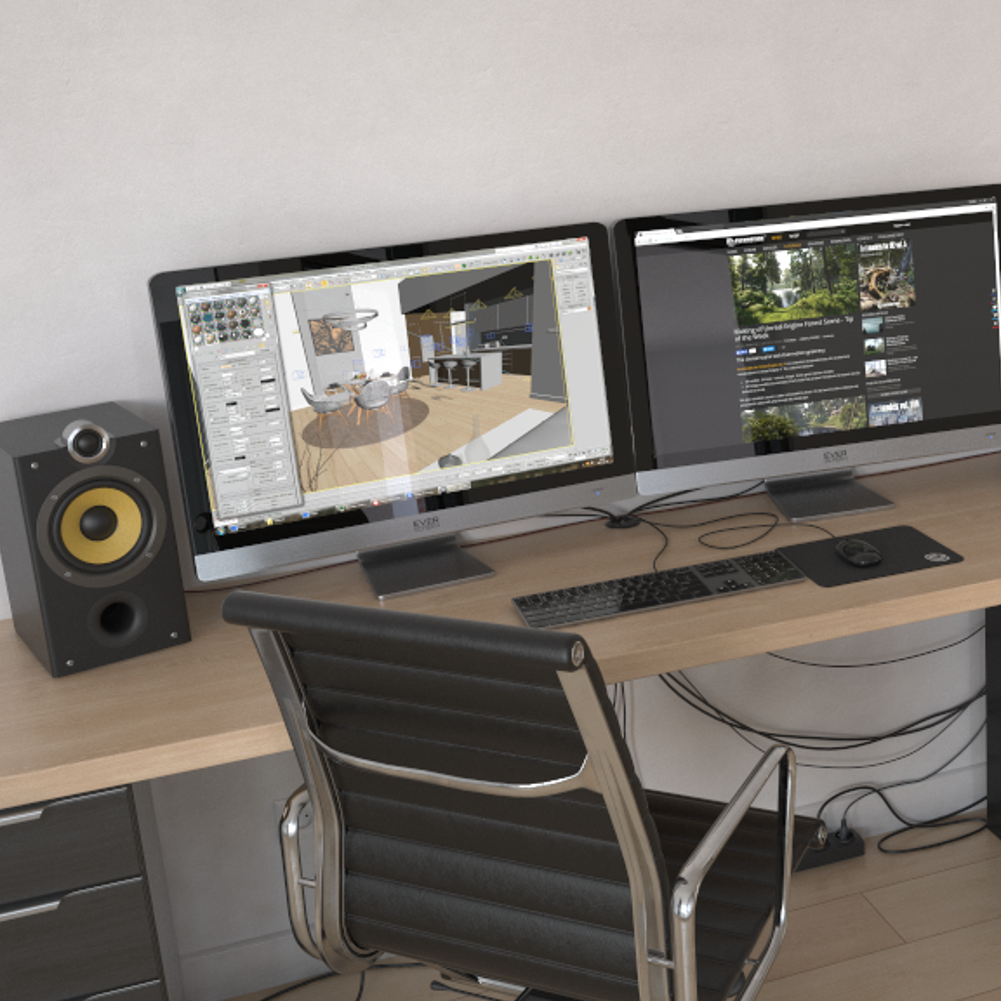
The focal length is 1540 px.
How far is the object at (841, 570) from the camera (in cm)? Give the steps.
Edge pixels: (778, 551), (961, 559)
Actual span ~ 29.2 cm
Apparent span = sqrt((961 - 778)**2 + (559 - 551)**2) = 183 px
Depth = focal length * actual span / apparent span = 1540 * 29.2 / 183 = 245.7 cm
